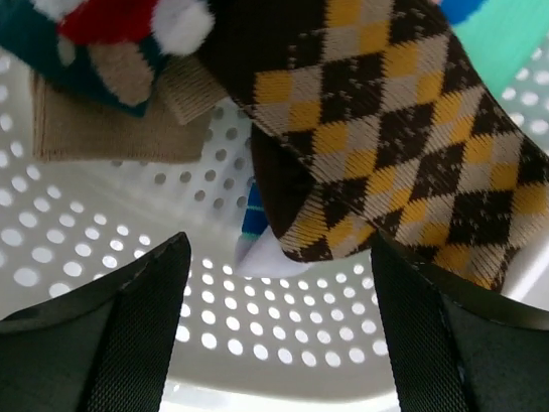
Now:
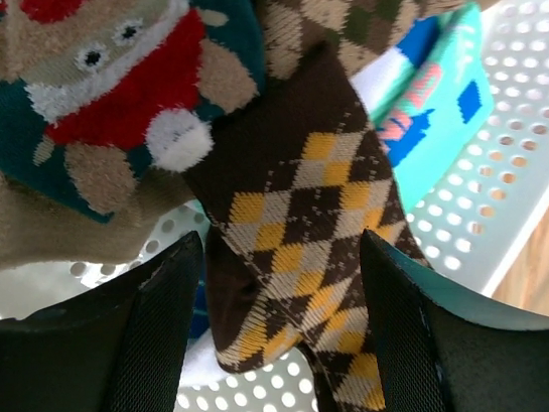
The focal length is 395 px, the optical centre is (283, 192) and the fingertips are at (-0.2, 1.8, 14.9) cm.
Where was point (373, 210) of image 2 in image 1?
[428, 74]
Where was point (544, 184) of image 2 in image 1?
out of view
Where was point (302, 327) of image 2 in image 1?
[366, 215]
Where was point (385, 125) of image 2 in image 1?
out of view
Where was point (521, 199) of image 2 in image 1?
out of view
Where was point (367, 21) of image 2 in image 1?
out of view
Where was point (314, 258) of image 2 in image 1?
[362, 136]
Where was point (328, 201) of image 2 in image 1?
[368, 71]
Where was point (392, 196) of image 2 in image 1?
[454, 56]
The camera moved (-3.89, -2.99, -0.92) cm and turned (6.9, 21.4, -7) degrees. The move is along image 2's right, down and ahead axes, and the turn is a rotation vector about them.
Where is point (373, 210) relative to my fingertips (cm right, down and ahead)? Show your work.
Match in image 1: (428, 74)
Lens distortion: small
With the camera's turn undone = (428, 74) rotated by (-6.9, -21.4, 7) degrees = (282, 139)
Parallax in x = 282 - 373 = -91 px
Pixels from centre = 282 - 283 = -1 px
Depth = (focal length * move right - pixels from centre * move ahead) / parallax = (395 * (-3.89) - (-1) * (-0.92)) / (-91) = (-1536.55 - 0.92) / (-91) = -1537.47 / (-91) = 16.9 cm
Right of the camera = (x - centre x) * depth / focal length = (373 - 283) * 16.9 / 395 = 3.9 cm
Down from the camera = (y - centre y) * depth / focal length = (210 - 192) * 16.9 / 395 = 0.8 cm
From the fingertips = (right, down, depth) - fingertips = (3.9, 0.8, 16.9) - (-0.2, 1.8, 14.9) = (4.1, -1.0, 2.0) cm
Would the fingertips close on that exact spot? no
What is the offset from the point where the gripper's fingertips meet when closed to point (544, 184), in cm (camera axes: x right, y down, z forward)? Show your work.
Match in image 1: out of view, so can't triangulate
Depth ≈ 20.8 cm
Right of the camera ≈ 13.9 cm
Down from the camera ≈ -0.4 cm
From the fingertips = (right, down, depth) - fingertips = (13.9, -0.4, 20.8) - (-0.2, 1.8, 14.9) = (14.1, -2.2, 5.9) cm
Would the fingertips close on that exact spot? no
